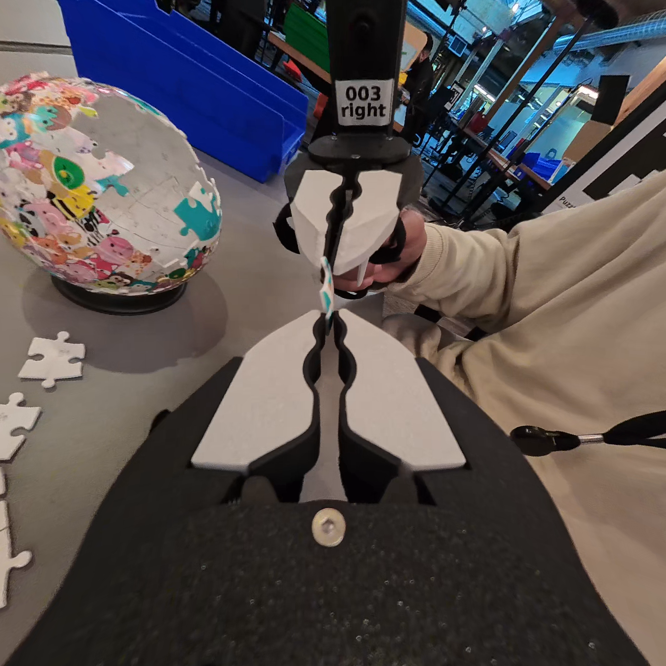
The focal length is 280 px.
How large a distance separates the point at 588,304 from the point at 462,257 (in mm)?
137

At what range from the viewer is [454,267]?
332mm

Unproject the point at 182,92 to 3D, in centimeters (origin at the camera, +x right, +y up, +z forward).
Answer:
(-20.1, 32.1, 37.3)

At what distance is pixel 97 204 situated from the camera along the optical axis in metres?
0.14

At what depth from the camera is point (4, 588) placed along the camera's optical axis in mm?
119

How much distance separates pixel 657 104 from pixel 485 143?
361.2 centimetres

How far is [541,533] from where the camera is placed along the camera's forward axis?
0.170 ft

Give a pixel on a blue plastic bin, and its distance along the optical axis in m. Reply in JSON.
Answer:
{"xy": [187, 90], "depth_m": 0.369}

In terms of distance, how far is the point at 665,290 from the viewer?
24.7 cm

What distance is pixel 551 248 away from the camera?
1.132ft

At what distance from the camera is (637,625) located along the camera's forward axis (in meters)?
0.18

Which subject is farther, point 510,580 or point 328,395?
point 328,395

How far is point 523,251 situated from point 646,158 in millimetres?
369

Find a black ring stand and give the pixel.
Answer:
(119,300)

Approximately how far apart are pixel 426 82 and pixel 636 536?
337.5 centimetres

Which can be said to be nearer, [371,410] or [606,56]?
[371,410]

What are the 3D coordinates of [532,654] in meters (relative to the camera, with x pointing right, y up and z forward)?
(0.026, -0.042, 0.037)

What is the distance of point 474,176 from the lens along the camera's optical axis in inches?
160.65

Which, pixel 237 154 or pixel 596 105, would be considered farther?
pixel 596 105
